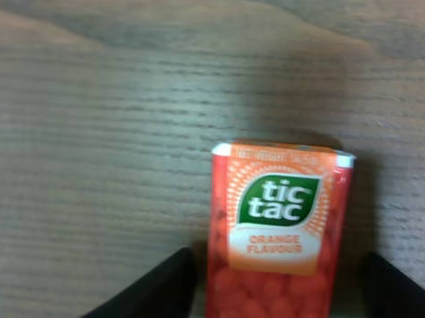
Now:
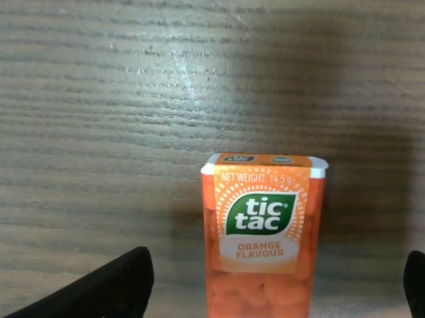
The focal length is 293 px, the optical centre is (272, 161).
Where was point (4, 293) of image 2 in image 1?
out of view
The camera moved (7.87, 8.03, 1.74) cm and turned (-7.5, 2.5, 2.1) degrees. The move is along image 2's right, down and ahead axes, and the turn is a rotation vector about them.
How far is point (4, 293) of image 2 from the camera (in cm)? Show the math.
In image 1: out of view, so can't triangulate
Estimated depth ≈ 11.2 cm
